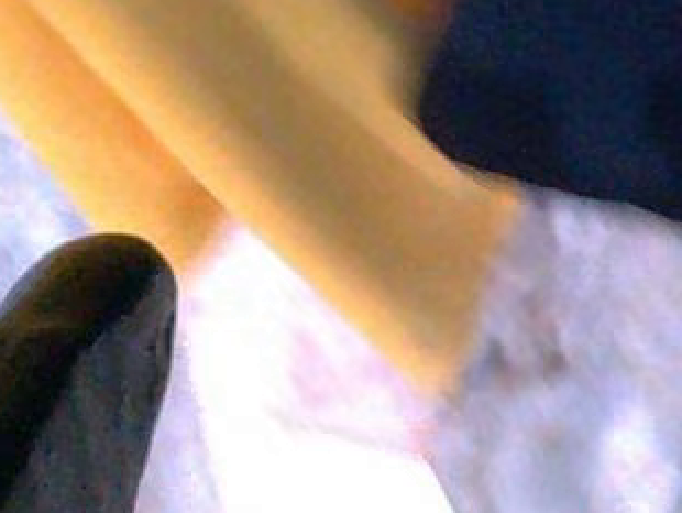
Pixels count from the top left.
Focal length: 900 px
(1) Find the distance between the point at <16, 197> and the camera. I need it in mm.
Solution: About 895 millimeters.
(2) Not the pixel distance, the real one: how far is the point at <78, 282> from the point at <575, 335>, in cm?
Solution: Straight line: 65.9 centimeters.
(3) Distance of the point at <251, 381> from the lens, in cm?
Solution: Around 76.1 centimeters.
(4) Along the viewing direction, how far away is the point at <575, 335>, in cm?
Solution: About 71.0 centimeters from the camera.
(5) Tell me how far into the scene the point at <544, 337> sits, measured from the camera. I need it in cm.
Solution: About 71.5 centimeters from the camera.
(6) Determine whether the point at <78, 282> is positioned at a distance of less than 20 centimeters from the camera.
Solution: Yep.
